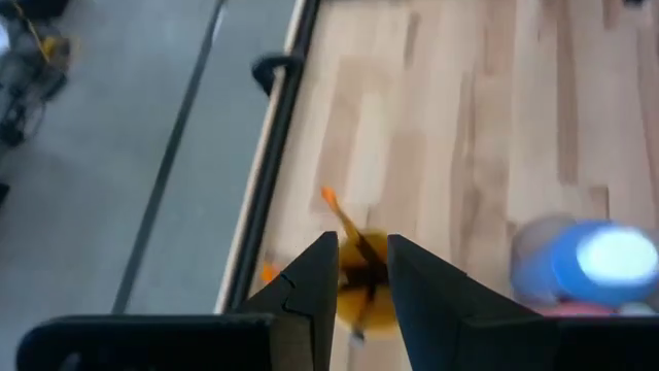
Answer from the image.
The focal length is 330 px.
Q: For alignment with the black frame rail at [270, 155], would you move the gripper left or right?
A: left
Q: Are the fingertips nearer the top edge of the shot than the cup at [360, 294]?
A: yes
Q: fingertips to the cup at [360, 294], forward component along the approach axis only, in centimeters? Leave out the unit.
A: 11.9
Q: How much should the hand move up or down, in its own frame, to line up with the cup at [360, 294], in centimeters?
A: down by 11.0
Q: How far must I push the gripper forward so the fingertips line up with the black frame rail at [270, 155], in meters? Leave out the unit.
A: 0.327
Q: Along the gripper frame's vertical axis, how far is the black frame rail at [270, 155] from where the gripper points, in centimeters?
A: down by 5.2
